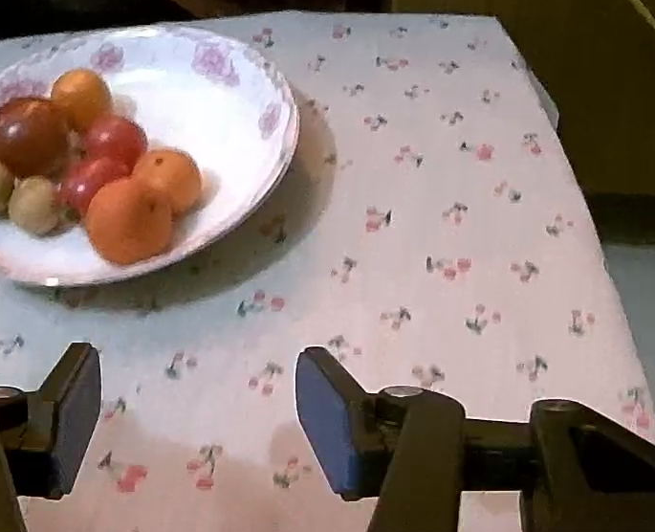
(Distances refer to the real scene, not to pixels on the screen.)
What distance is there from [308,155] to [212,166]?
4.9 cm

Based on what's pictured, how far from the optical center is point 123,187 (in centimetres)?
27.3

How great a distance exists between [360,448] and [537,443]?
0.082 feet

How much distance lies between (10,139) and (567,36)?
0.35 metres

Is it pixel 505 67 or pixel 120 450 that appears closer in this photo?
pixel 120 450

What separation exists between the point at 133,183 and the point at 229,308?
6.5cm

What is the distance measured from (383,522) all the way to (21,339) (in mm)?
248

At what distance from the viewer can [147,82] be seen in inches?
14.68

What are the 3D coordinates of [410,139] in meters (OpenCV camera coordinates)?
(0.043, -0.063, 0.357)

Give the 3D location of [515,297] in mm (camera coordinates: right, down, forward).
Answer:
(79, 14, 289)

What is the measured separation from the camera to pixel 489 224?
31.6cm

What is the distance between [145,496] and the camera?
0.23m

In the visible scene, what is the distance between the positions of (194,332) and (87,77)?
15.2 cm

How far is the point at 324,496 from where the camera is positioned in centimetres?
23.5

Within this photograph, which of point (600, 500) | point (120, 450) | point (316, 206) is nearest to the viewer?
point (600, 500)

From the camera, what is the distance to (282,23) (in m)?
0.42

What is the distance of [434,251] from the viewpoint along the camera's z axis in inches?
12.08

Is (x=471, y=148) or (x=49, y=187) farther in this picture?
(x=471, y=148)

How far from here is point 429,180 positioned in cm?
33.7

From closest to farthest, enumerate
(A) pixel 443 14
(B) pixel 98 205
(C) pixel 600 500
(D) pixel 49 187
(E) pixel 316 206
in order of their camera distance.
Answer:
1. (C) pixel 600 500
2. (B) pixel 98 205
3. (D) pixel 49 187
4. (E) pixel 316 206
5. (A) pixel 443 14

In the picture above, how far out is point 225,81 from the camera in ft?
1.18

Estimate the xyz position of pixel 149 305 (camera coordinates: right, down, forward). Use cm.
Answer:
(-7.4, 1.7, 29.1)

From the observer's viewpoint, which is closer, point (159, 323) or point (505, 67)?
point (159, 323)
